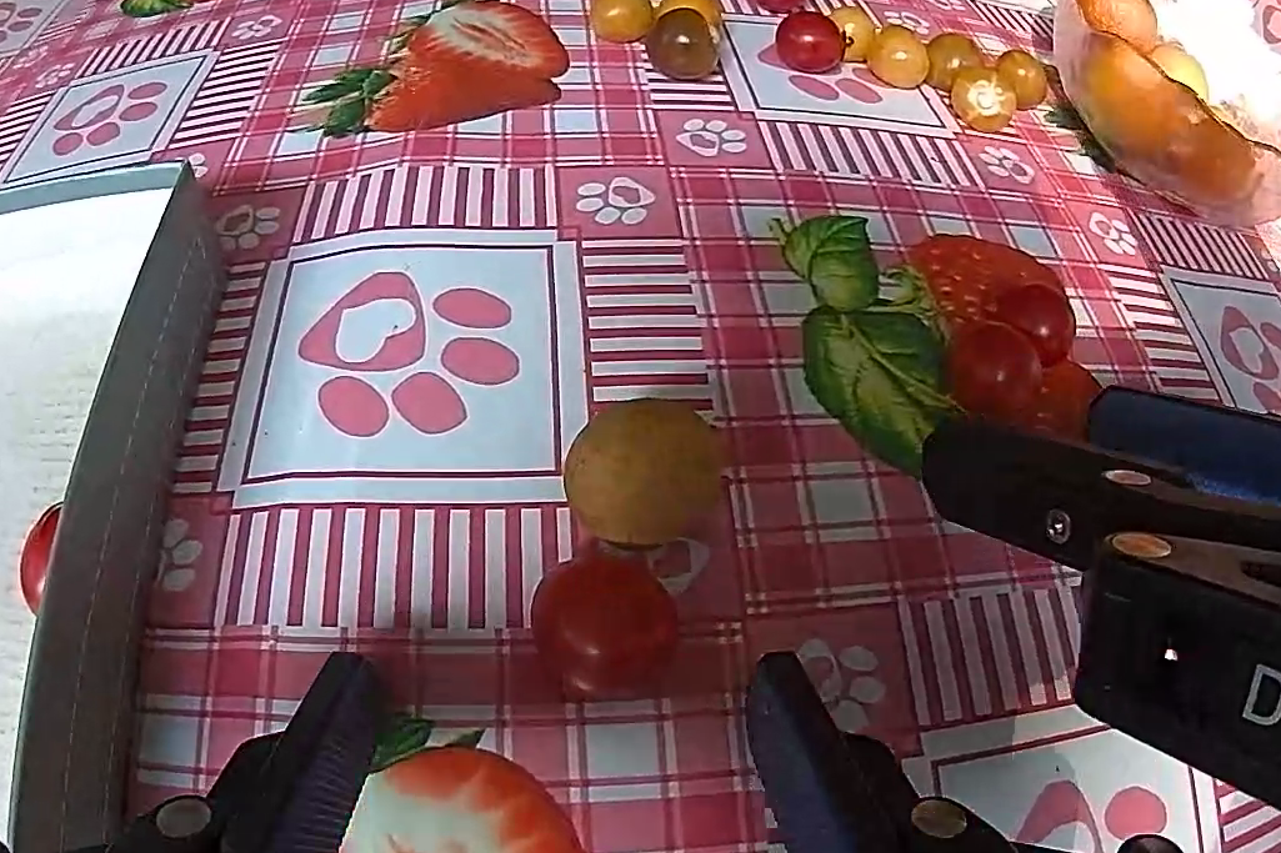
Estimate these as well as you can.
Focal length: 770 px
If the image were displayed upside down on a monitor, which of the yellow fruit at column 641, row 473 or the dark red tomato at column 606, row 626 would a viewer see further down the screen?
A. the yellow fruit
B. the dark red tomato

A.

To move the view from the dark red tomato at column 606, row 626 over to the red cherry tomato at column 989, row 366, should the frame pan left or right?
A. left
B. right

B.

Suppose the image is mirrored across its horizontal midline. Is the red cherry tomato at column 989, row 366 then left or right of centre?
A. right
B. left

A.

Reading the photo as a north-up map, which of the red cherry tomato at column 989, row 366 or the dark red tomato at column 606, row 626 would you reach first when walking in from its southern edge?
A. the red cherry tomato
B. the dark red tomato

B.

